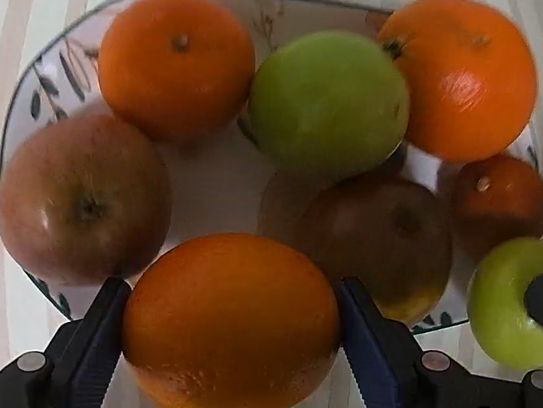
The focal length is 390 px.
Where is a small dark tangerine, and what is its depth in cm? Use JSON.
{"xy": [500, 206], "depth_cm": 14.3}
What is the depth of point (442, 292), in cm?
13.1
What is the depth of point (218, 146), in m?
0.180
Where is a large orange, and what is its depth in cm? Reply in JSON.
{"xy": [231, 328], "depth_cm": 7.9}
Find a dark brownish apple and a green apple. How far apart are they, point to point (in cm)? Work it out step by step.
Dark brownish apple: pixel (381, 238), depth ≈ 12.6 cm
Green apple: pixel (327, 103), depth ≈ 12.2 cm
Difference across the image ≈ 4.9 cm
Depth difference = 12.6 - 12.2 = 0.4 cm
Total distance = √(difference across the image² + depth difference²) = √(4.9² + 0.4²) = 4.9 cm
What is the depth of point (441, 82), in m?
0.130
